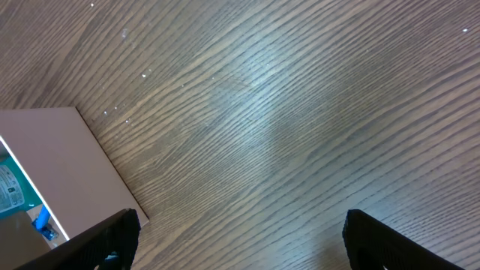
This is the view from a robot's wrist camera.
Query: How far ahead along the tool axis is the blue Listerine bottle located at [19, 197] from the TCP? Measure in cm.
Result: 17.3
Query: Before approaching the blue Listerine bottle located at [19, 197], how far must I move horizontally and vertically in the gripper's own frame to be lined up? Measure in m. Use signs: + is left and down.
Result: (+0.281, +0.131)
